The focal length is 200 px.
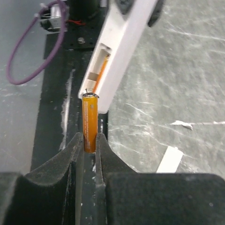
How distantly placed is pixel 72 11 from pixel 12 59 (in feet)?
0.525

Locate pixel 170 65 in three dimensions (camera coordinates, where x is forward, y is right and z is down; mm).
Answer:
(379, 105, -86)

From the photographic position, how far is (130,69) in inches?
15.06

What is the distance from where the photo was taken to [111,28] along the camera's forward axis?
17.8cm

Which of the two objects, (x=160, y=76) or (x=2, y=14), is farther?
(x=2, y=14)

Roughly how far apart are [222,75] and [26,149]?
1.181 ft

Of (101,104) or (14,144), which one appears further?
(14,144)

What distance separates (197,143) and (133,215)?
32.1 centimetres

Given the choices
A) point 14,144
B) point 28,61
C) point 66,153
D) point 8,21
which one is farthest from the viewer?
point 8,21

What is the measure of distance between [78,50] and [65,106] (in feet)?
0.403

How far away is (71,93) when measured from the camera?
1.206 feet

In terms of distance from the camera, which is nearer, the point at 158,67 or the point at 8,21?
the point at 158,67

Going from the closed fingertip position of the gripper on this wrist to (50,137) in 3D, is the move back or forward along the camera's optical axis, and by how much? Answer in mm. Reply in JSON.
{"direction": "forward", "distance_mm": 188}

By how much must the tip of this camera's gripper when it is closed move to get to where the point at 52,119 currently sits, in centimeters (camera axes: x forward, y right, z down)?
(20.1, -8.8, -0.6)

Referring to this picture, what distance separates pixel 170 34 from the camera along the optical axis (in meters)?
0.406

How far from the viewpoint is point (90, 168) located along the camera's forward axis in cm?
8.2

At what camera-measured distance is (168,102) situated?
0.352 metres

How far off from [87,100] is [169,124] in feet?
0.765

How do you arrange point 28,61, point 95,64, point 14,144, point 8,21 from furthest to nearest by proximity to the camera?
point 8,21 → point 28,61 → point 14,144 → point 95,64

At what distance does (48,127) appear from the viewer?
34.4 cm

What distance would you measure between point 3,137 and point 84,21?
28.0 centimetres

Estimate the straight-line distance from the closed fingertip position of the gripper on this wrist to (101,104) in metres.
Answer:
0.051

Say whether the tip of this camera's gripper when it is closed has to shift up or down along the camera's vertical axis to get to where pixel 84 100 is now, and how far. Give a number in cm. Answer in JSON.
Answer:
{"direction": "up", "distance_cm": 2.6}

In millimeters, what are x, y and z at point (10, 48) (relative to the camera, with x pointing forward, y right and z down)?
(420, -220, -138)

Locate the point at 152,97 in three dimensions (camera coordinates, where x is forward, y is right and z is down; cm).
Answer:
(35.8, 6.8, -2.6)

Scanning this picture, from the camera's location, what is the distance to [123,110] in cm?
35.2

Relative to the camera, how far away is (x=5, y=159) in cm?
32.9
